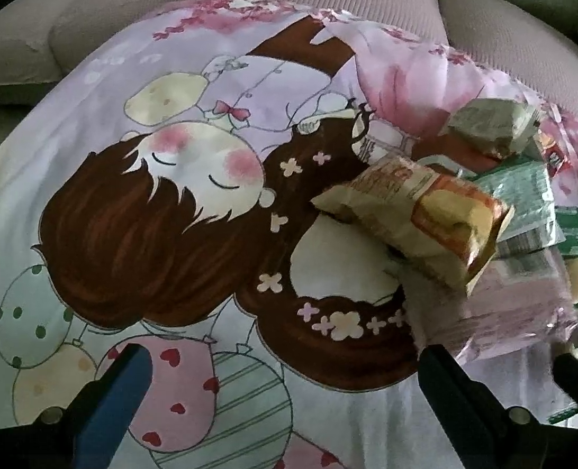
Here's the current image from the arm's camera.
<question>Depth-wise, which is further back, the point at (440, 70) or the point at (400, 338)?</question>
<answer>point at (440, 70)</answer>
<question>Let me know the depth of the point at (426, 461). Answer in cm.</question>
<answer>12.5</answer>
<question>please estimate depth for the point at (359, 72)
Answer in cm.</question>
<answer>25.2</answer>
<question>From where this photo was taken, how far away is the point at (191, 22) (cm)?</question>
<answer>29.4</answer>
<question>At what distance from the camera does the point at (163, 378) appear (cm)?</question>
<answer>13.8</answer>
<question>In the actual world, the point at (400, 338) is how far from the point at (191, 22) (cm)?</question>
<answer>36.2</answer>
